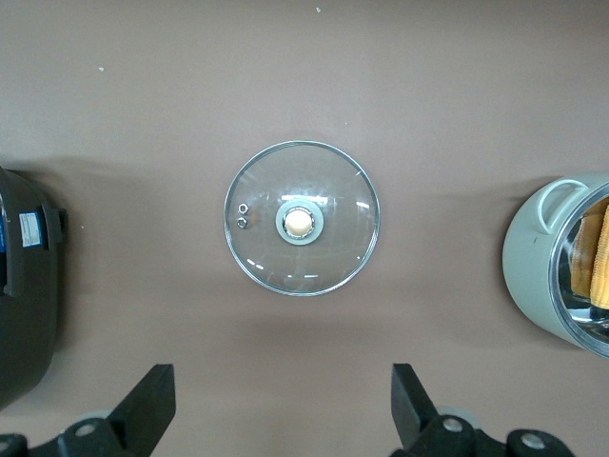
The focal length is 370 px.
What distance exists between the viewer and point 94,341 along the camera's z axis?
1.957ft

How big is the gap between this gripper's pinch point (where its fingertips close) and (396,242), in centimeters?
43.7

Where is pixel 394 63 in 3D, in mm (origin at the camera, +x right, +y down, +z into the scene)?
(130, -253, 548)

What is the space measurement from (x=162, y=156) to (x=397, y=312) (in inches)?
17.31

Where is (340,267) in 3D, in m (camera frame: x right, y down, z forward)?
(0.051, 0.054, 0.576)

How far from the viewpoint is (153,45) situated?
55.2 cm

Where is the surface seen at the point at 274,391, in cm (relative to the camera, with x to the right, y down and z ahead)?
(-5.4, 25.9, 59.7)

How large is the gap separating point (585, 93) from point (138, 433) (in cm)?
69.2

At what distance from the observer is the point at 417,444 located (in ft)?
0.319

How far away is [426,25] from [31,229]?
62.0cm

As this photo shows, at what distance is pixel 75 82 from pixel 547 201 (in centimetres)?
69.3

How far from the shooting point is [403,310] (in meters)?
0.581

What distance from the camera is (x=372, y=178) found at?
1.853 feet

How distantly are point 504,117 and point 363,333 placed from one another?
0.395 metres

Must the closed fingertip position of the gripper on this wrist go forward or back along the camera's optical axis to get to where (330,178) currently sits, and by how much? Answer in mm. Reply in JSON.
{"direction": "forward", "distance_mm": 400}

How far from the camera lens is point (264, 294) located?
0.584 metres

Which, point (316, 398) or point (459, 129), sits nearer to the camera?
point (459, 129)

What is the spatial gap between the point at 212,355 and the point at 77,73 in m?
0.485

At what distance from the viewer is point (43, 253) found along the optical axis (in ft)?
1.638

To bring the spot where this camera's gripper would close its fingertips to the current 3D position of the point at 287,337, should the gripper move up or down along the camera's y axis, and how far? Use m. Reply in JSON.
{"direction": "down", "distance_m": 0.105}

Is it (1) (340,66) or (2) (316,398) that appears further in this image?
(2) (316,398)

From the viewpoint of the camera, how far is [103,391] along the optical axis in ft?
1.981

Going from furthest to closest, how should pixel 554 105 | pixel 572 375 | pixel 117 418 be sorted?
pixel 572 375
pixel 554 105
pixel 117 418

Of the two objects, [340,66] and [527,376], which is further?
[527,376]

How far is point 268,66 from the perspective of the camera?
55.2cm

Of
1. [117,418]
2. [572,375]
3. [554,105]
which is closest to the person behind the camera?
[117,418]

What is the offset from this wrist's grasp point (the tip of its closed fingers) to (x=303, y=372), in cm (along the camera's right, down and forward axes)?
(0.3, 16.4, 42.9)
